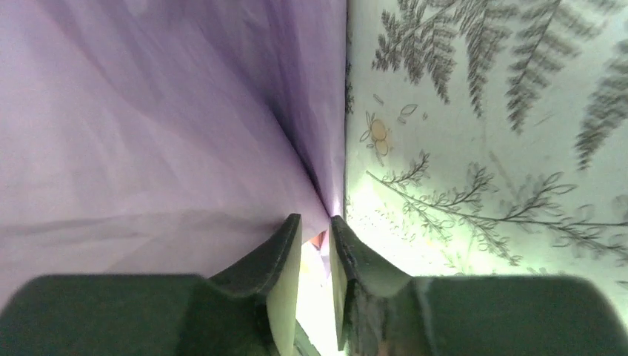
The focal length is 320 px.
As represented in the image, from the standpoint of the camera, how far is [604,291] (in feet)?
0.27

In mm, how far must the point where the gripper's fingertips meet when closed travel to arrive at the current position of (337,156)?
40

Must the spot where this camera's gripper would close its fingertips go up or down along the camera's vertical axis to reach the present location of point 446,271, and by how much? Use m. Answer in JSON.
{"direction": "down", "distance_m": 0.019}

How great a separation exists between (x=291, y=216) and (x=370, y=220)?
5.3 centimetres

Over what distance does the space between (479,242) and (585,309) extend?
0.288 ft

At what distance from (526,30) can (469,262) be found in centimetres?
7.9

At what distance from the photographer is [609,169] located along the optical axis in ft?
0.24

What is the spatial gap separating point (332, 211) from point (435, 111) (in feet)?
0.29

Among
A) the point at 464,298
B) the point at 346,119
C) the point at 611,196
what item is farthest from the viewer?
the point at 346,119

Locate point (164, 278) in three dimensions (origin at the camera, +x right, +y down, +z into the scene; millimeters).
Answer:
(-17, 10, 35)

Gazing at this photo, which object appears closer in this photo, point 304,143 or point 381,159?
point 381,159

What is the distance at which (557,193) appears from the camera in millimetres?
85

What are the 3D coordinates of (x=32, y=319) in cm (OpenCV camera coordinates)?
(-2.8, 1.4, 3.1)

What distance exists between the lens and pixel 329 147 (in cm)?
16.7

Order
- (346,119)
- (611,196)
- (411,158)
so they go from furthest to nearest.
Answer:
(346,119) > (411,158) > (611,196)

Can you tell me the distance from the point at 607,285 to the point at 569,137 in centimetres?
3.9

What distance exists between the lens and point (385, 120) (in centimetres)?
13.8

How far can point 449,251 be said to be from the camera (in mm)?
127

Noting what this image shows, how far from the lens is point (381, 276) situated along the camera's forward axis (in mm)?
78

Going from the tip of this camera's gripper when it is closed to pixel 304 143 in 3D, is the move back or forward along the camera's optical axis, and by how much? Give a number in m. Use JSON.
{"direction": "forward", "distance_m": 0.026}

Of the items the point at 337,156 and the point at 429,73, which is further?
the point at 337,156

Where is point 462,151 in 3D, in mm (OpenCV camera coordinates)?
(49, -10, 108)

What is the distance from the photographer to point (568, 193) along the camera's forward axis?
0.08m

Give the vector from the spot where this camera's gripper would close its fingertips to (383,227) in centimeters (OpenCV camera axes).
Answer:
(3.5, 0.5, 1.5)

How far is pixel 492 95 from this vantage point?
0.09m

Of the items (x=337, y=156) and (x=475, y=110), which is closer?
(x=475, y=110)
